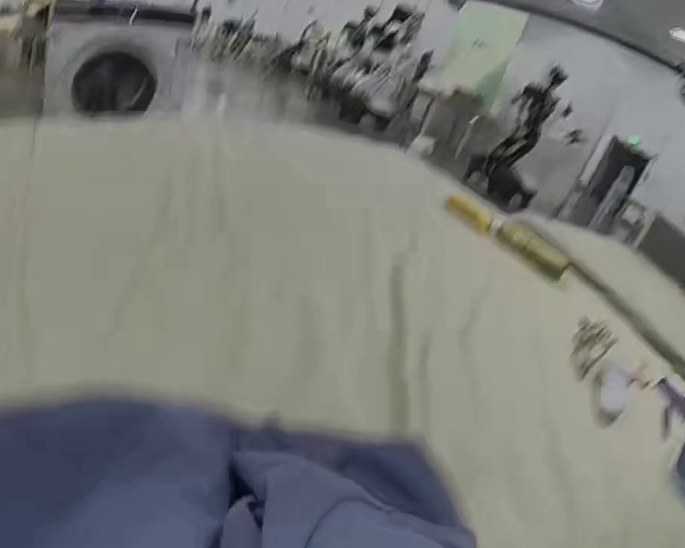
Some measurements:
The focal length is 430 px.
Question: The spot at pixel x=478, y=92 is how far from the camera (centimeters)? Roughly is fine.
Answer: 508 centimeters.

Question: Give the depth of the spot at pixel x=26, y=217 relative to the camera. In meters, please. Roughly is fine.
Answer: 0.37 meters.

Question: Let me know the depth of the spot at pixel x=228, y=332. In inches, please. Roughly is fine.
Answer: 13 inches.

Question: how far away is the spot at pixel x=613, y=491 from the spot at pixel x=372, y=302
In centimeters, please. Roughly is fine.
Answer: 33 centimeters.

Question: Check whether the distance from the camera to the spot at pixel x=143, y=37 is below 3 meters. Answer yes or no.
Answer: Yes.

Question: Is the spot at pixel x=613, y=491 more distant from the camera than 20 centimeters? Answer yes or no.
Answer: Yes.

